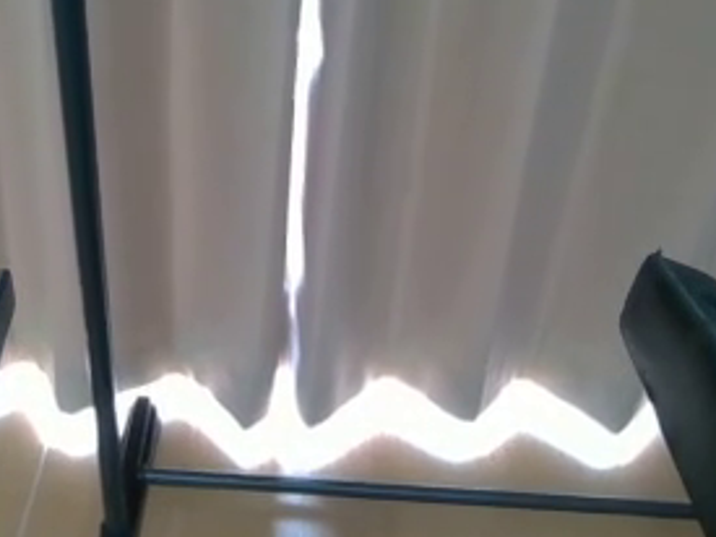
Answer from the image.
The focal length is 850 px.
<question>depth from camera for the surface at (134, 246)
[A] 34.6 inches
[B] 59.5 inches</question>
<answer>[A]</answer>
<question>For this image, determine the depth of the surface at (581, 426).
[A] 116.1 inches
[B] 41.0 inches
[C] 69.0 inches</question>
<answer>[B]</answer>
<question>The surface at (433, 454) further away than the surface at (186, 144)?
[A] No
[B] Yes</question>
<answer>[B]</answer>
